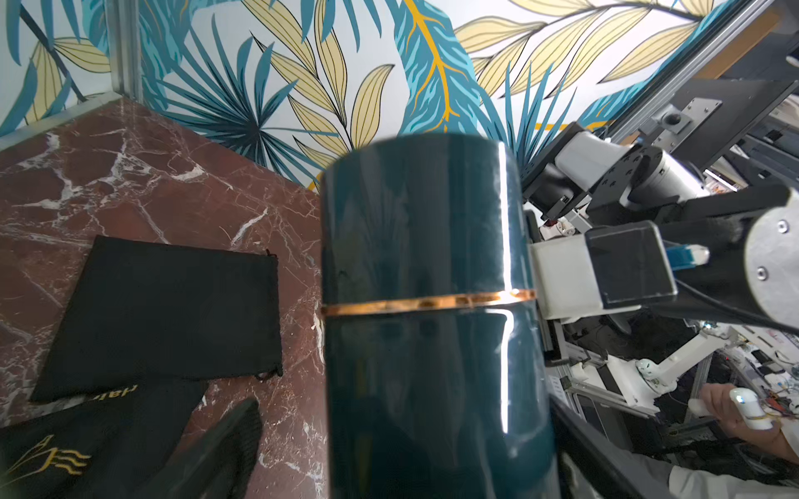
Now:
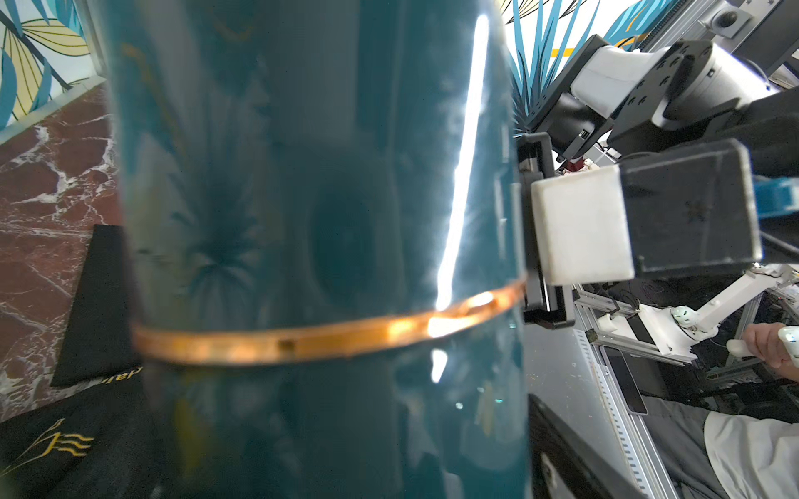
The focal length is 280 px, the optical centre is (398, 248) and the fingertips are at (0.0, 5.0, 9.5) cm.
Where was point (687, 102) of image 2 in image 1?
[645, 191]
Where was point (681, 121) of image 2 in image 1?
[641, 204]
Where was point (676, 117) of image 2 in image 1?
[637, 201]
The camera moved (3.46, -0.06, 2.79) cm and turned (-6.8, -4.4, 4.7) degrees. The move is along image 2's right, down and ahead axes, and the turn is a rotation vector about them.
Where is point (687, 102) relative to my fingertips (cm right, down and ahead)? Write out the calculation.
Same point in image 1: (645, 191)
Lens distortion: small, but non-square pixels can throw off triangulation
Depth ~ 17.8 cm
Right of the camera ~ 18.4 cm
Down from the camera ~ -8.7 cm
From the fingertips = (right, down, depth) - fingertips = (18.4, -8.7, 17.8) - (0.0, 5.0, 9.5) = (18.4, -13.7, 8.3) cm
Between the fingers? no
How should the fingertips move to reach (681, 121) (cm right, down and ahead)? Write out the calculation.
Same point in image 1: (641, 204)
Lens distortion: small, but non-square pixels can throw off triangulation
Depth ~ 17.8 cm
Right of the camera ~ 18.0 cm
Down from the camera ~ -7.6 cm
From the fingertips = (right, down, depth) - fingertips = (18.0, -7.6, 17.8) - (0.0, 5.0, 9.5) = (18.0, -12.6, 8.3) cm
Between the fingers? no
